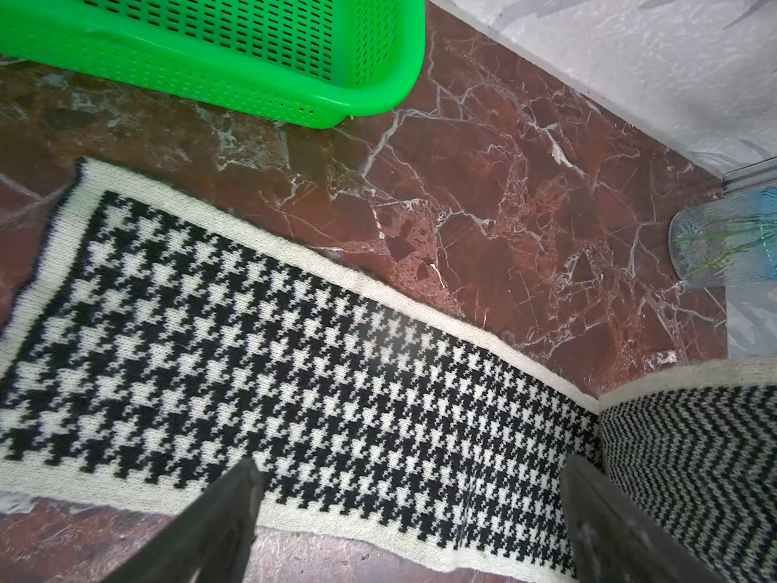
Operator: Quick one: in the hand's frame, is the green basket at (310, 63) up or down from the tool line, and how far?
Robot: Up by 125 mm
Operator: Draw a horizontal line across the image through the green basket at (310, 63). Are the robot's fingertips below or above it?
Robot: Below
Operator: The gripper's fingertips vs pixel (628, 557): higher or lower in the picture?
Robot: Higher
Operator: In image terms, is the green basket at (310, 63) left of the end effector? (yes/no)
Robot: Yes
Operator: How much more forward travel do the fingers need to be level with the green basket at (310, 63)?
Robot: 285 mm
